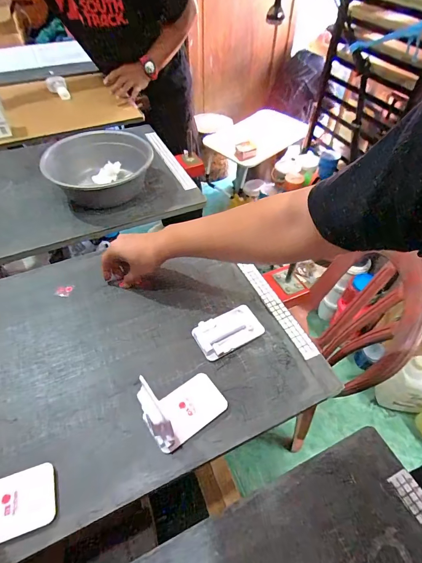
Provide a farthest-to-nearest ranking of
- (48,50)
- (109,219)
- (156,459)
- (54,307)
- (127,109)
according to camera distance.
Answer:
1. (48,50)
2. (127,109)
3. (109,219)
4. (54,307)
5. (156,459)

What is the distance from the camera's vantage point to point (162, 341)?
0.532m

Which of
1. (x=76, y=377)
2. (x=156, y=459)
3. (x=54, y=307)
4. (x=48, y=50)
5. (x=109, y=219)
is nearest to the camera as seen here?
(x=156, y=459)

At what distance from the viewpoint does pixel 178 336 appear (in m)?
0.538

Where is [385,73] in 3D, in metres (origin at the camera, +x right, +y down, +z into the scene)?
(0.654, -0.779, 1.205)

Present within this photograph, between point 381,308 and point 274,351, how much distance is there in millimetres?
336

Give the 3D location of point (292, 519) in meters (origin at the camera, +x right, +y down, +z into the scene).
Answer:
(0.097, 0.282, 0.380)

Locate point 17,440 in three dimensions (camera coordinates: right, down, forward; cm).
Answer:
(-26.3, 21.5, 43.5)

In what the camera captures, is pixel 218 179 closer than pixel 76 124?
No

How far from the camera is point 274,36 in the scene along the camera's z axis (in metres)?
2.230

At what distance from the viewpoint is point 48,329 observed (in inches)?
21.41

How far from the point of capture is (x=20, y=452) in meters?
0.425

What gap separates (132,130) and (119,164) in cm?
28.9

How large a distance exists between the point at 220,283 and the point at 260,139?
4.357 feet

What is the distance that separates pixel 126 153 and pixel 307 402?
716 mm

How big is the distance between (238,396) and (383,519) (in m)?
0.222

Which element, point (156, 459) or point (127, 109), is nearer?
point (156, 459)

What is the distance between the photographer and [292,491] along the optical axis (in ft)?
1.307

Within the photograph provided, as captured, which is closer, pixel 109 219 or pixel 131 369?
pixel 131 369

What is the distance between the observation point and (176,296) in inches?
23.21

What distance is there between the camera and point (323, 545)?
14.44 inches

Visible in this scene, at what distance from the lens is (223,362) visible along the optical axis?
0.512 m

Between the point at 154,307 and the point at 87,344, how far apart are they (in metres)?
0.125
